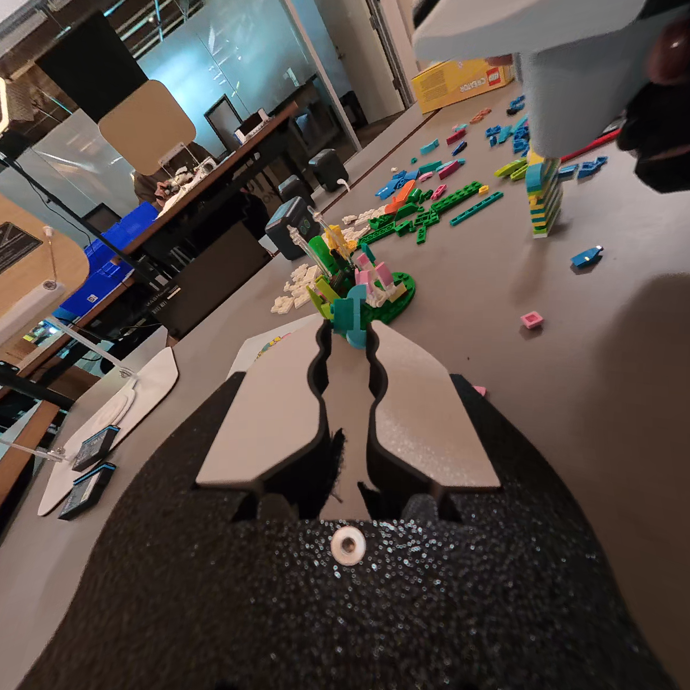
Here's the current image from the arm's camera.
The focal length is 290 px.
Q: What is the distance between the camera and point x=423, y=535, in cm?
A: It's roughly 5 centimeters from the lens.
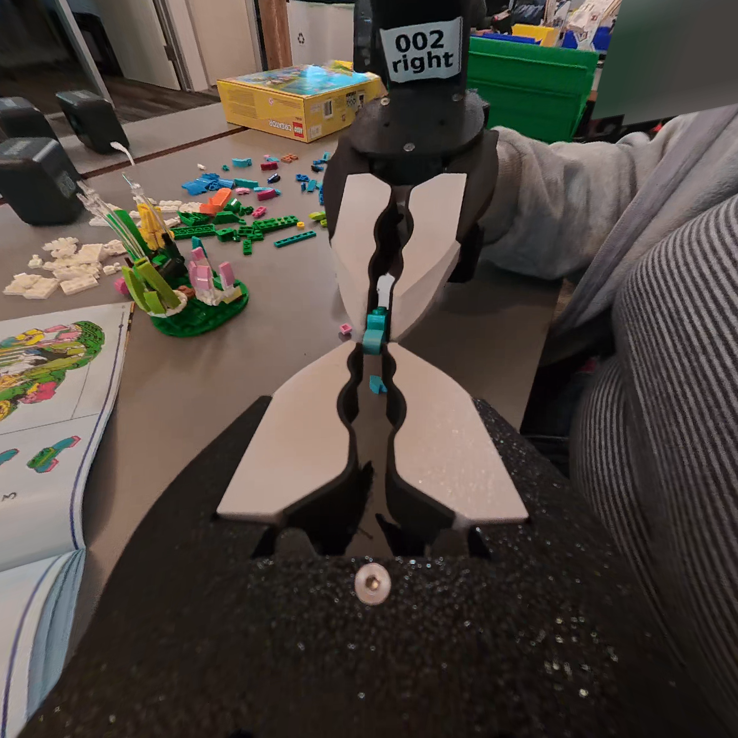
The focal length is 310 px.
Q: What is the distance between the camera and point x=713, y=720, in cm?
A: It's roughly 13 centimeters from the lens.
